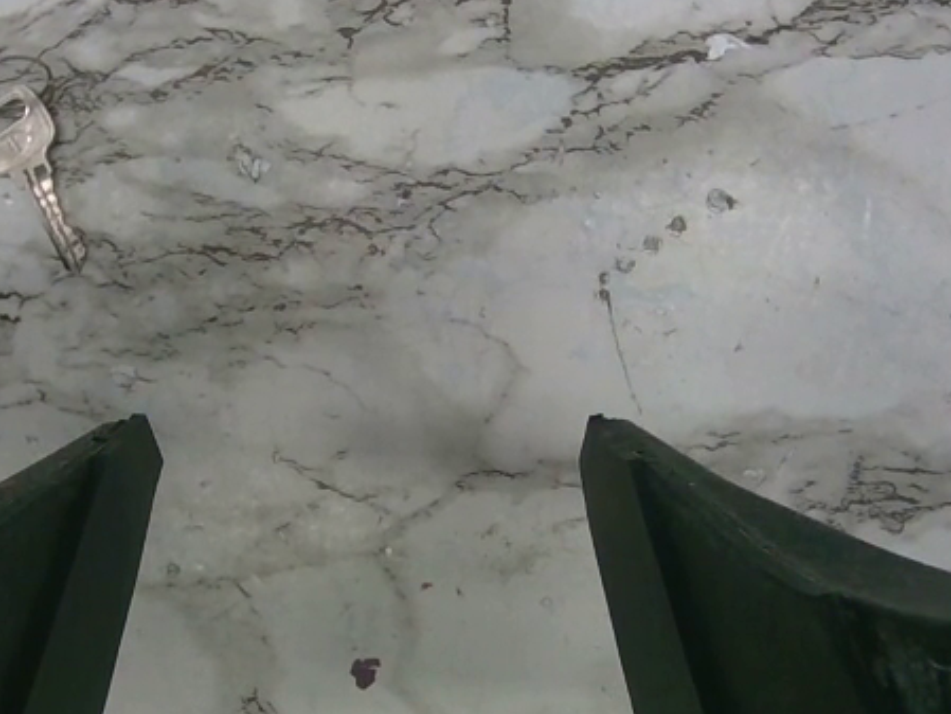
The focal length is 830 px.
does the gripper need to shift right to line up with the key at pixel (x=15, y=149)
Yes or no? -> No
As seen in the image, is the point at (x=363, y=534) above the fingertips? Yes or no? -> No.
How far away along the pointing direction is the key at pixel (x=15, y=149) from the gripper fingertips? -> Roughly 0.108 m.
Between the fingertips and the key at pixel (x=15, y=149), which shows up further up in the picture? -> The key at pixel (x=15, y=149).
